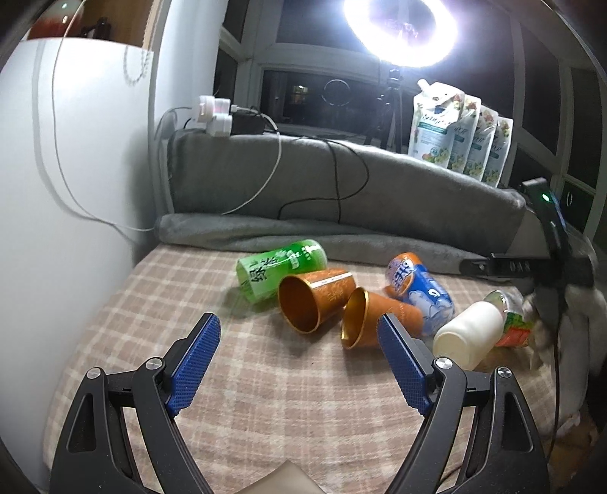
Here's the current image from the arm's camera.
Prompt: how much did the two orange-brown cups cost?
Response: can't tell, the photo doesn't show what they cost.

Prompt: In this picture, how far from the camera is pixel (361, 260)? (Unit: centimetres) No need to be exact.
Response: 41 cm.

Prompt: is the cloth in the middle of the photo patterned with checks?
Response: yep, it has a checked pattern.

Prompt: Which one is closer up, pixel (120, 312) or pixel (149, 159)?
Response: Pixel (120, 312).

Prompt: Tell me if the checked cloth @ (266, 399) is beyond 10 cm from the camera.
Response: Yes.

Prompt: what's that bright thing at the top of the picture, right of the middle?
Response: it's a lit ring light.

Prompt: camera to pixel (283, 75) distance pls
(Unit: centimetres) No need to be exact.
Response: 88 cm.

